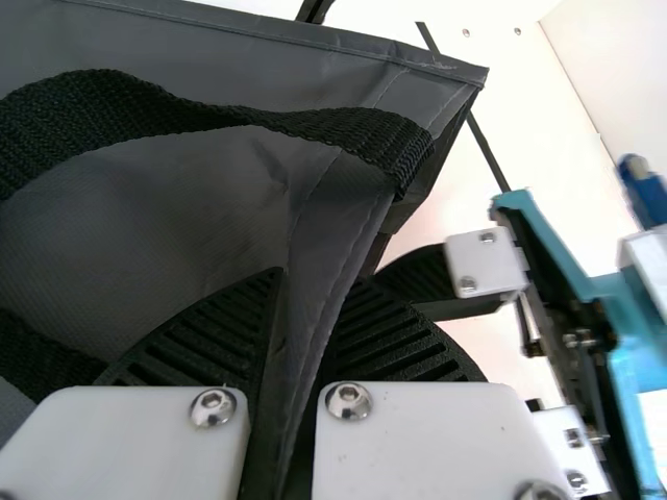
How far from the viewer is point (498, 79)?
1.965 ft

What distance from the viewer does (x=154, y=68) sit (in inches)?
9.79

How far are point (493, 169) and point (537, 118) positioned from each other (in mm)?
162

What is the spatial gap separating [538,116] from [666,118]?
19.3cm

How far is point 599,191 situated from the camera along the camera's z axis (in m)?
0.636

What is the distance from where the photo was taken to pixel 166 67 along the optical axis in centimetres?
24.9

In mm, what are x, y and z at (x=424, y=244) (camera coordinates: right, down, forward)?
(98, 1, 437)

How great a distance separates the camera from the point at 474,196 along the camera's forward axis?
0.498 metres

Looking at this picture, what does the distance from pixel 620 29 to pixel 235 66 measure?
0.669 m

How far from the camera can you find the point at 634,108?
0.640m

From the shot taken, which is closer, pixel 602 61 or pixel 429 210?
pixel 429 210

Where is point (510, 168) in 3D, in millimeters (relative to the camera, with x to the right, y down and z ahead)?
(239, -102, 547)

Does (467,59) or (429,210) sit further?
(467,59)

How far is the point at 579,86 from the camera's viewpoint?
0.691 m

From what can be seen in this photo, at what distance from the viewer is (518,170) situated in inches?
21.82

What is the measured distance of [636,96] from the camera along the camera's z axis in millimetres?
633

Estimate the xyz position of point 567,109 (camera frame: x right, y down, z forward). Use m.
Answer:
(0.387, -0.221, 0.665)

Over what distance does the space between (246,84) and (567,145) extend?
57.3cm

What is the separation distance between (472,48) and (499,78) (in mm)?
60

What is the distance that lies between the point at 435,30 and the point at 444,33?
0.017m

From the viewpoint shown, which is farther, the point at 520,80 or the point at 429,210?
the point at 520,80
